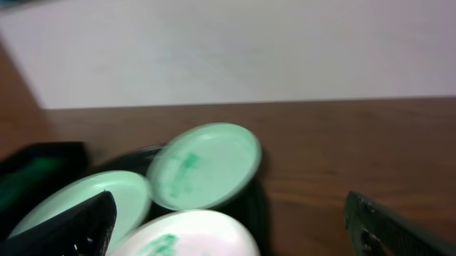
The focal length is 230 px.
<question>Lateral offset, tool tip to the plate @ (203, 168) in millimetres?</question>
<answer>39mm to the left</answer>
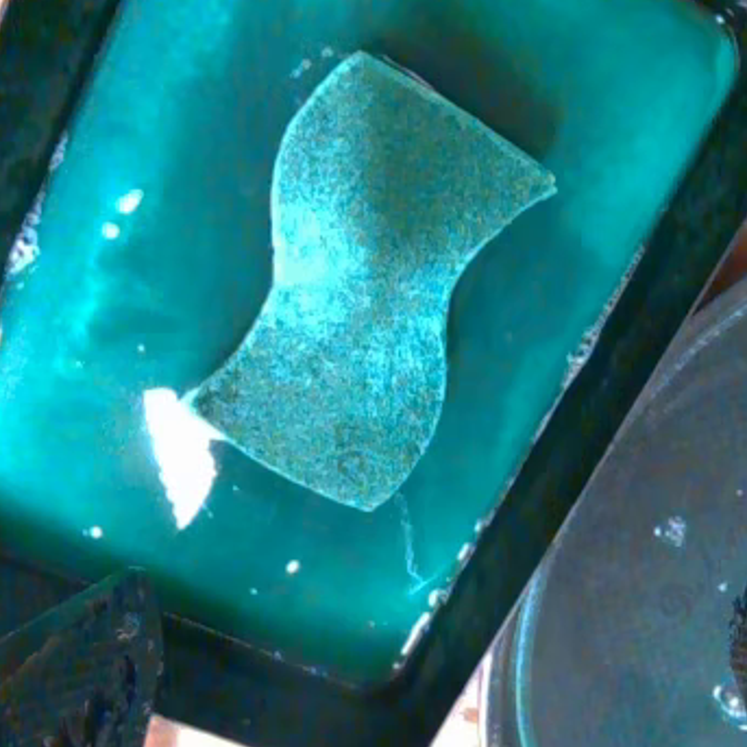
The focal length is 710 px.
<question>Lateral offset, tool tip to the green sponge @ (358, 340) in millimetres?</question>
<answer>28mm to the left</answer>
